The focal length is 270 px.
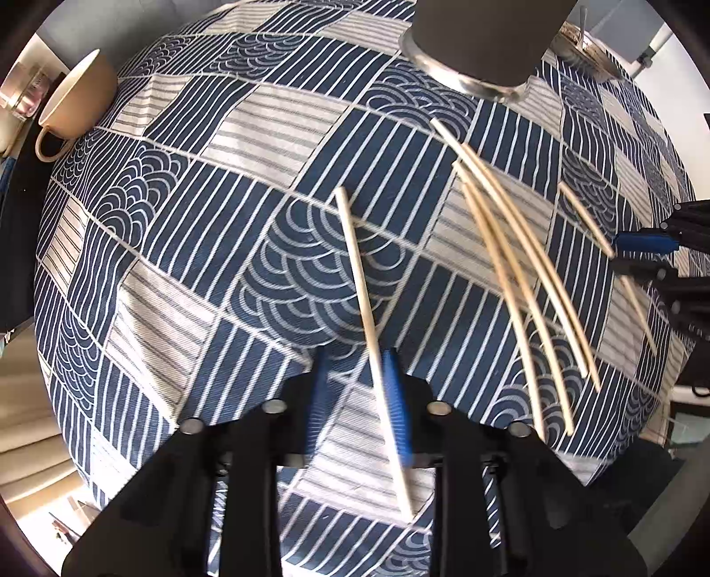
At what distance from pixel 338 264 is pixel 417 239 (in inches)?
1.68

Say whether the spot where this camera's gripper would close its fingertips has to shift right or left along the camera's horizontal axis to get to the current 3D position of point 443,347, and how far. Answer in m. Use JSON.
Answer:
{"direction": "right", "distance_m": 0.046}

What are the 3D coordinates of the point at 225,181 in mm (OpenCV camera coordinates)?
(-75, -63, 139)

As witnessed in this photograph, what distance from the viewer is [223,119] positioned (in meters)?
0.144

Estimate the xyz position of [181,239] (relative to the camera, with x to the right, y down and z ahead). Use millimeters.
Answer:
(-100, -29, 134)

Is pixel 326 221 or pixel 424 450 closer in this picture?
pixel 424 450

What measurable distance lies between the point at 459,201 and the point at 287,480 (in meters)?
0.182

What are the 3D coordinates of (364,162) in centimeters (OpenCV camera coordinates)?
(0.6, -7.1, 14.1)

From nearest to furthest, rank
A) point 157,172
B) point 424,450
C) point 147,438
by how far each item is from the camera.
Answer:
point 424,450, point 147,438, point 157,172

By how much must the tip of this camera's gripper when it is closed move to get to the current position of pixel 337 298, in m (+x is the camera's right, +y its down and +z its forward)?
(-0.008, -0.031, 0.002)

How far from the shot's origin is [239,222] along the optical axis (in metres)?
0.136

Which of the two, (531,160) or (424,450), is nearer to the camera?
(424,450)

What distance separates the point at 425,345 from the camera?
0.429ft

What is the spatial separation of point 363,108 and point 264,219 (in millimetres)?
95

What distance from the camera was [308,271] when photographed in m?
0.134

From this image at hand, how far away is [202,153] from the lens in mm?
141

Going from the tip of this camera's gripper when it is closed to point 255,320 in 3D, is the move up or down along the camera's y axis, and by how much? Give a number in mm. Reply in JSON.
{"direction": "up", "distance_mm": 19}

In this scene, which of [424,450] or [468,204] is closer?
[424,450]

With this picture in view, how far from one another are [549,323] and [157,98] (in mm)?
347

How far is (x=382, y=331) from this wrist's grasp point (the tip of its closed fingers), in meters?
0.020

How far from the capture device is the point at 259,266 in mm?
133

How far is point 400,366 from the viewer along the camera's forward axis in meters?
0.100

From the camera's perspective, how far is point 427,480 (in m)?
0.122

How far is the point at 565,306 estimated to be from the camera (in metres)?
0.132

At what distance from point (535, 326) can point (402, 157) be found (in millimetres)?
124

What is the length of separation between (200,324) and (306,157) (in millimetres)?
109

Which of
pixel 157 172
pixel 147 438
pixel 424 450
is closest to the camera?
pixel 424 450
